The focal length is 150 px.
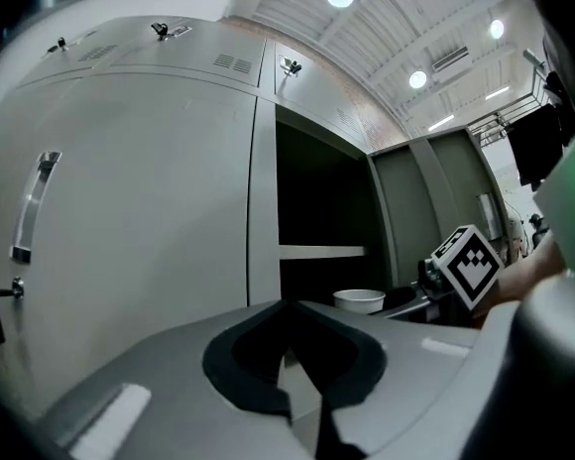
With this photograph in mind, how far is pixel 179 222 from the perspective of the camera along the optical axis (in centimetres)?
9.8

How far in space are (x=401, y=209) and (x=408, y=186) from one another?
0.171 ft

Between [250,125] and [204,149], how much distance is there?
0.236ft

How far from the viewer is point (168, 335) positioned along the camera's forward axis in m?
0.051

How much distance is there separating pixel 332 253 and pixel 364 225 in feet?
0.454

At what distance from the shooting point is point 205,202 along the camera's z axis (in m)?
0.113

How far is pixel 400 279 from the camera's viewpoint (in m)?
0.255

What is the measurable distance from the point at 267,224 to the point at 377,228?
26.9cm

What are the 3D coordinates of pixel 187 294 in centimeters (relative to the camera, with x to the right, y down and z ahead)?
(-7.1, 4.8, 9.1)

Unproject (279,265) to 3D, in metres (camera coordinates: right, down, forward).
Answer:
(-0.008, 0.035, 0.148)

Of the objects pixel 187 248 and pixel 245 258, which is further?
pixel 245 258

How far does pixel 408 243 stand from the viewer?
0.253 m

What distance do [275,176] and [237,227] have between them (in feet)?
0.251

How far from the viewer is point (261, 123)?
0.169 metres

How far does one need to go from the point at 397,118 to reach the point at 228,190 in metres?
5.375

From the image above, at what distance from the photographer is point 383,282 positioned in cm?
28.1

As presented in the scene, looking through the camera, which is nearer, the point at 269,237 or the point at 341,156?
the point at 269,237

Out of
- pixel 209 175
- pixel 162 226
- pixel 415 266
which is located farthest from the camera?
pixel 415 266

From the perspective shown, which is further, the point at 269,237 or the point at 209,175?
the point at 269,237

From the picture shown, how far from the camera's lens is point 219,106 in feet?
0.456

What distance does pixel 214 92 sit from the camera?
0.456 feet

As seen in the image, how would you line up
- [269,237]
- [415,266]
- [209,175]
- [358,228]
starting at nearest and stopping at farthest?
[209,175] < [269,237] < [415,266] < [358,228]

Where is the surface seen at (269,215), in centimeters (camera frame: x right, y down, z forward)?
(-1.9, -1.5, 15.3)
